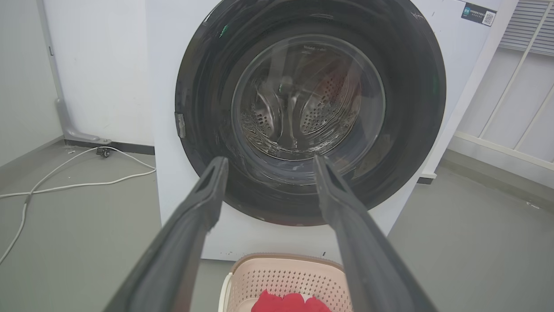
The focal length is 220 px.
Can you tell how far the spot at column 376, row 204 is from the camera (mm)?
476 mm

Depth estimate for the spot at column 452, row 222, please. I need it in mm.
985 mm

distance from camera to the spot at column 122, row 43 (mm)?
846 mm

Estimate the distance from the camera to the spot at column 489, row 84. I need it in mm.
1419 mm

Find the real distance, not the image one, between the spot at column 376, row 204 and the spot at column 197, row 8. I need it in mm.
502 mm

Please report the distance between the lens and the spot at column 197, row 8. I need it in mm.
338 mm

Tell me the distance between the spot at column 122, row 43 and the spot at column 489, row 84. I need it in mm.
2144 mm

